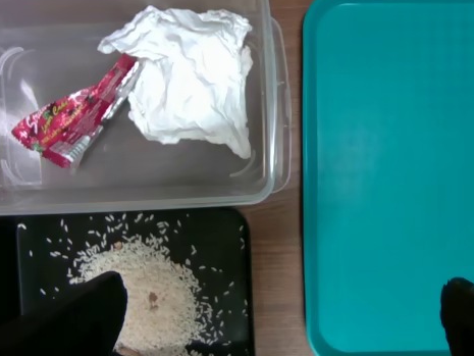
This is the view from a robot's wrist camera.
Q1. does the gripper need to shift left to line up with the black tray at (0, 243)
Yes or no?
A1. yes

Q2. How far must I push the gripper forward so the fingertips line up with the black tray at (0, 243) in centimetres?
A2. 20.8

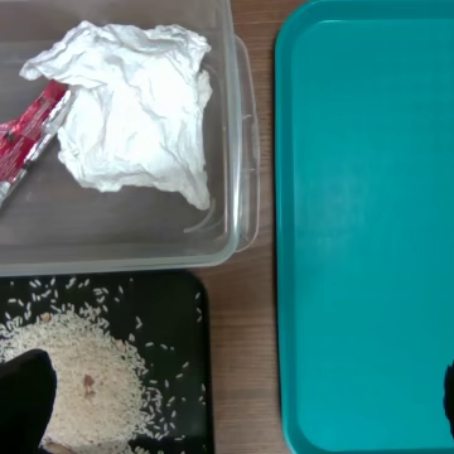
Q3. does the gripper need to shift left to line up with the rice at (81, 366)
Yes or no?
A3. yes

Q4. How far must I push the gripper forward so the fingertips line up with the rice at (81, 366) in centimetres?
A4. 19.9

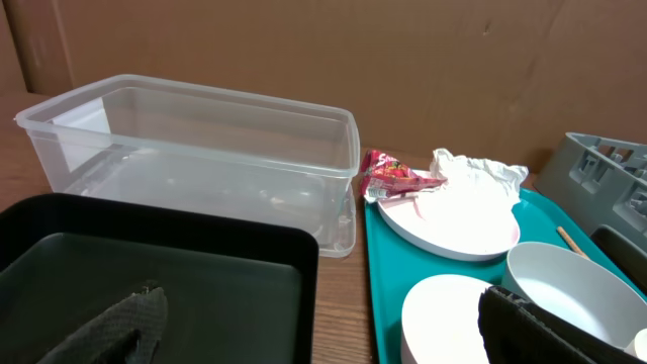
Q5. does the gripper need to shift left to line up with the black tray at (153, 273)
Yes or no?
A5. yes

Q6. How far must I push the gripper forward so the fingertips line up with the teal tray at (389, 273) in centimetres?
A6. 19.3

